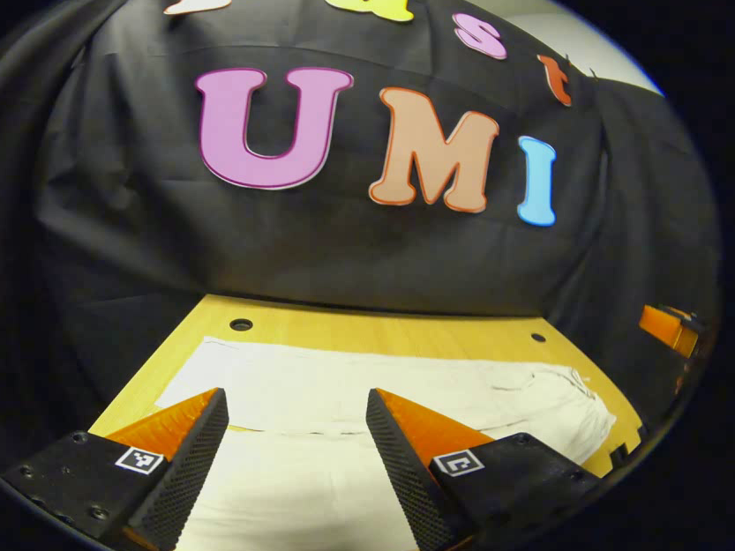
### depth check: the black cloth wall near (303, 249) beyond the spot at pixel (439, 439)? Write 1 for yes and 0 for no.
1

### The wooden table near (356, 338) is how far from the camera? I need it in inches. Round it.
22 inches

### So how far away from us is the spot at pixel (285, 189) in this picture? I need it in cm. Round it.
50 centimetres

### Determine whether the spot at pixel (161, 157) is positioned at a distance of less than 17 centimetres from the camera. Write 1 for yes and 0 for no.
0

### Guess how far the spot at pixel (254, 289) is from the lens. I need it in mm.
583 millimetres

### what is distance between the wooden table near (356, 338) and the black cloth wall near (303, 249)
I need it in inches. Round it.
9 inches

